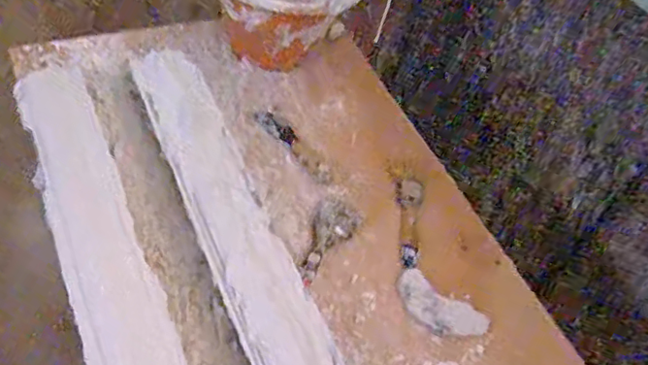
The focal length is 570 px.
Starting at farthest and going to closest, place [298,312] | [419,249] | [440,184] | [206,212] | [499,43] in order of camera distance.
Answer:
[499,43]
[440,184]
[419,249]
[206,212]
[298,312]

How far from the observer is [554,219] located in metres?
0.964

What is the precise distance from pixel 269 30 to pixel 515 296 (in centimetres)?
57.3

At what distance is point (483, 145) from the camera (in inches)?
42.74

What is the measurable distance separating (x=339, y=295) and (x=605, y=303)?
15.11 inches

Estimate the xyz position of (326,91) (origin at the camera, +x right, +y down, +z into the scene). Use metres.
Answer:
(-0.001, -0.162, 1.069)

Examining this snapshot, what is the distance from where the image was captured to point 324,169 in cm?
93.3

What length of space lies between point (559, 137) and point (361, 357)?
508 millimetres

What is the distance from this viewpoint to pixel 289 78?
105.8cm

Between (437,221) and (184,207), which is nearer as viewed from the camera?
(184,207)

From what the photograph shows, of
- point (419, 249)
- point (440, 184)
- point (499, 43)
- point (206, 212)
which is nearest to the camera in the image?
point (206, 212)

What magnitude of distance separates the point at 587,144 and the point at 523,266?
21.1 cm

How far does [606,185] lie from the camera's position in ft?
3.056

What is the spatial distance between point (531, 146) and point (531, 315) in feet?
0.976

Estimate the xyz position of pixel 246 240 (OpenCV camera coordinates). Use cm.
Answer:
(-10.5, 7.8, 75.6)

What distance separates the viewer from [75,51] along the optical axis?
3.245 ft

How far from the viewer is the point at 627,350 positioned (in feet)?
2.707

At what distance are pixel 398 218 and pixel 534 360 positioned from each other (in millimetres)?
274

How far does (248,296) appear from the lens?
70.1cm

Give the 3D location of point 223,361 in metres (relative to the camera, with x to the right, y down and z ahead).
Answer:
(-0.126, 0.223, 0.684)

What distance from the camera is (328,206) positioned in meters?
0.889

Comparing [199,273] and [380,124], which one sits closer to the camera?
[199,273]
